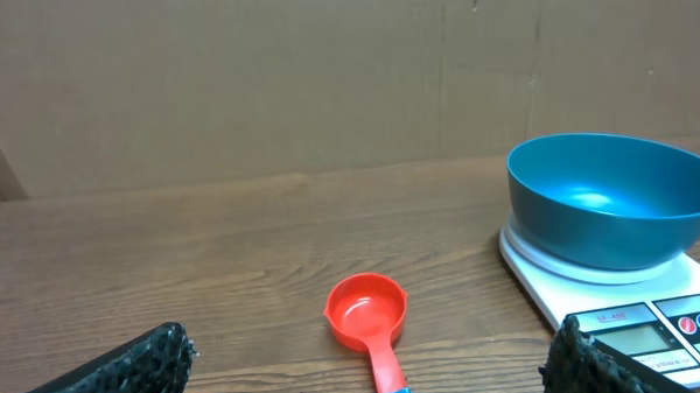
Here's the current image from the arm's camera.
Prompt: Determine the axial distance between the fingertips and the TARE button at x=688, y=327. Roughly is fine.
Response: 14 cm

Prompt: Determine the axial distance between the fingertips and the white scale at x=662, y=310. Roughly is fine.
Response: 16 cm

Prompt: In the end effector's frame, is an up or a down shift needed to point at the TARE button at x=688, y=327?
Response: down

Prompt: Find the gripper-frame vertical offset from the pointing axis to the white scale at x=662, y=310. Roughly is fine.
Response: down 12 cm

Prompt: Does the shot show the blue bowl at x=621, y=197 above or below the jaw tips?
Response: above

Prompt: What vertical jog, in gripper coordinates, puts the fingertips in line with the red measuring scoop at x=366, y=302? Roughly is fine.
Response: down 14 cm

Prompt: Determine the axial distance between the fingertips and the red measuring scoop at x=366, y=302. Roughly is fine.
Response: 19 cm

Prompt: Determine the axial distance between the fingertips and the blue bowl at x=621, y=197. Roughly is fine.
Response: 28 cm

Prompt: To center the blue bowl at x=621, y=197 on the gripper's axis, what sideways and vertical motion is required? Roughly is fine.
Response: right 25 cm, down 8 cm

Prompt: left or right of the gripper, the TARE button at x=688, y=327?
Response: right

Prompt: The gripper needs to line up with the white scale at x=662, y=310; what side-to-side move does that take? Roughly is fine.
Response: right 22 cm

